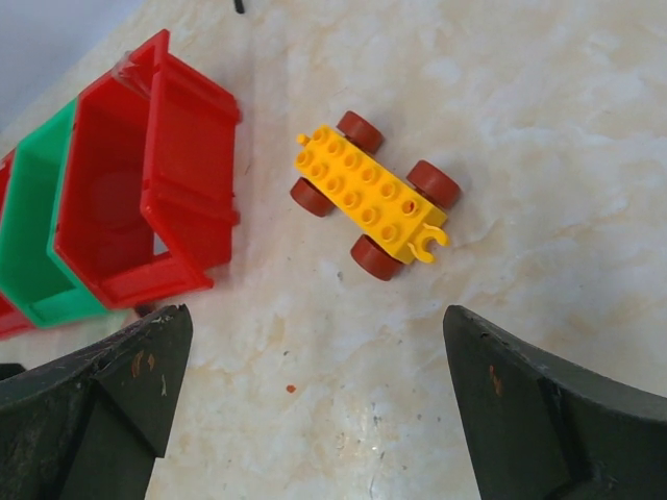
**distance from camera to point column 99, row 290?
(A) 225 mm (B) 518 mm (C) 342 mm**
(C)

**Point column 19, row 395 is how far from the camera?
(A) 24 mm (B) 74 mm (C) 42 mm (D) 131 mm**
(B)

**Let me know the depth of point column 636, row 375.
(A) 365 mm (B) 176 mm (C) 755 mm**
(B)

